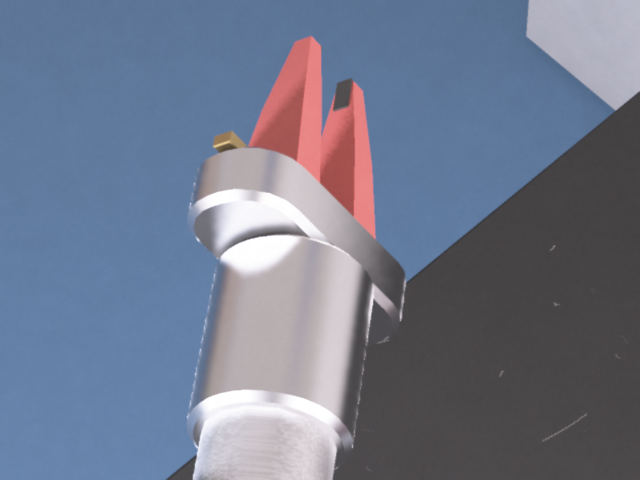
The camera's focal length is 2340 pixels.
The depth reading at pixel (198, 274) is 7.2 feet.
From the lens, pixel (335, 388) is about 2.9 feet away.
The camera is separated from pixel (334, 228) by 3.0 feet.
